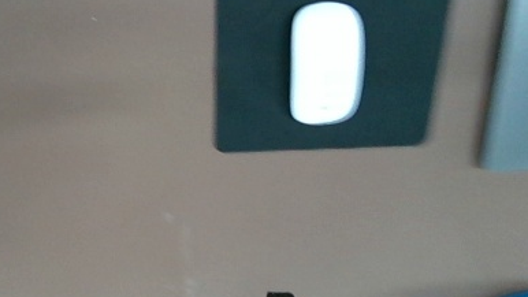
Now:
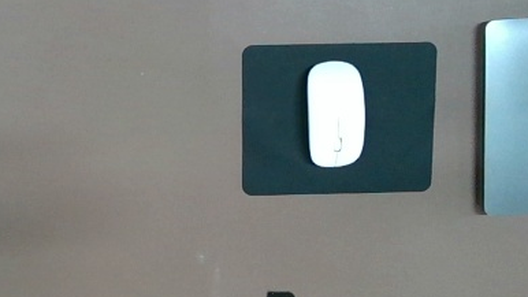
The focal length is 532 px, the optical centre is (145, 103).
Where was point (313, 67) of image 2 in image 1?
[302, 9]
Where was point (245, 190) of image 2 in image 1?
[218, 148]
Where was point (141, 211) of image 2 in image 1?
[100, 172]
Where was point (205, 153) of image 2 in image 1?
[172, 109]
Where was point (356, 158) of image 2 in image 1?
[346, 113]
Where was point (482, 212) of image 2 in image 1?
[480, 166]
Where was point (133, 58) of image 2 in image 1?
[82, 0]
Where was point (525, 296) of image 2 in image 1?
[513, 245]
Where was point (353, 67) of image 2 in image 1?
[351, 9]
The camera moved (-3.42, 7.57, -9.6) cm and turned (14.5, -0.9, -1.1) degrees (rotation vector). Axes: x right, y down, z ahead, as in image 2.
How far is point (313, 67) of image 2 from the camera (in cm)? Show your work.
Same point in image 1: (302, 9)
Lens distortion: small
Corrected for the turn = (302, 9) rotated by (-14.5, 0.9, 1.1) degrees = (310, 148)
Disparity in y = 148 − 67 = 81 px
Pixels from centre = 148 − 103 = 45 px
Depth = (focal length × move down − pixels from centre × move ahead) / disparity = (532 × 7.57 − 45 × (-9.6)) / 81 = (4027.24 − (-432)) / 81 = 4459.24 / 81 = 55.1 cm
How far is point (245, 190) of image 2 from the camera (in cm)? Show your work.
Same point in image 1: (218, 148)
Lens distortion: small
Corrected for the turn = (218, 148) rotated by (-14.5, 0.9, 1.1) degrees = (229, 292)
Disparity in y = 292 − 190 = 102 px
Pixels from centre = 292 − 103 = 189 px
Depth = (focal length × move down − pixels from centre × move ahead) / disparity = (532 × 7.57 − 189 × (-9.6)) / 102 = (4027.24 − (-1814.4)) / 102 = 5841.64 / 102 = 57.3 cm
